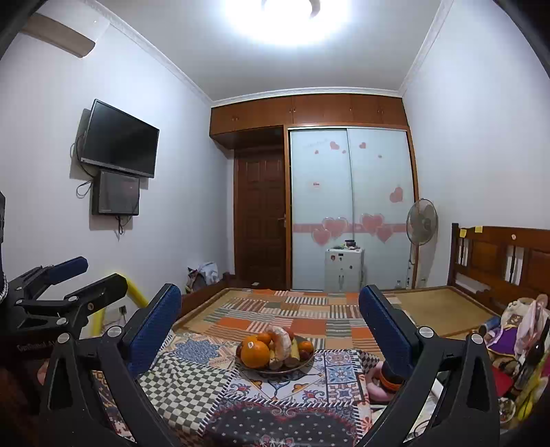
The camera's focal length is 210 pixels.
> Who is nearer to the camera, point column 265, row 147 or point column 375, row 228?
point column 375, row 228
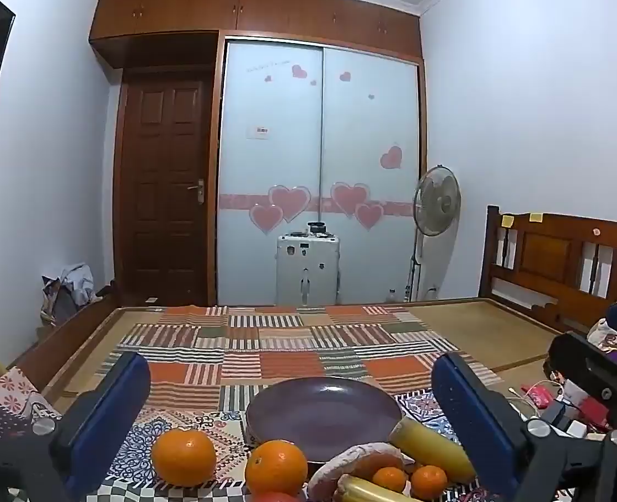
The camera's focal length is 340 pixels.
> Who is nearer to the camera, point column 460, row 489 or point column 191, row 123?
point column 460, row 489
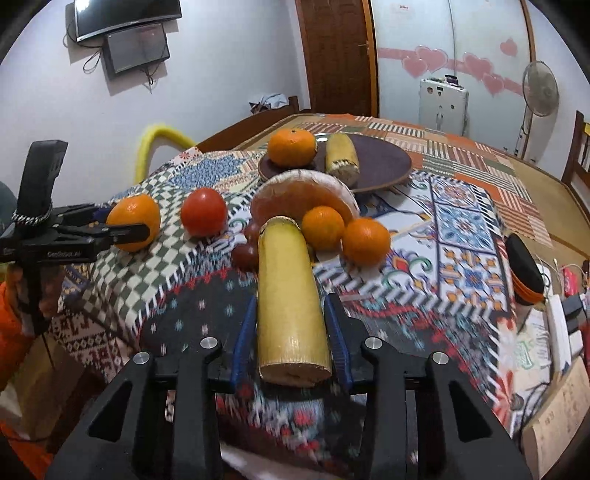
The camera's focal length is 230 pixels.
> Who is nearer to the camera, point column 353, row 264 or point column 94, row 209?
point column 353, row 264
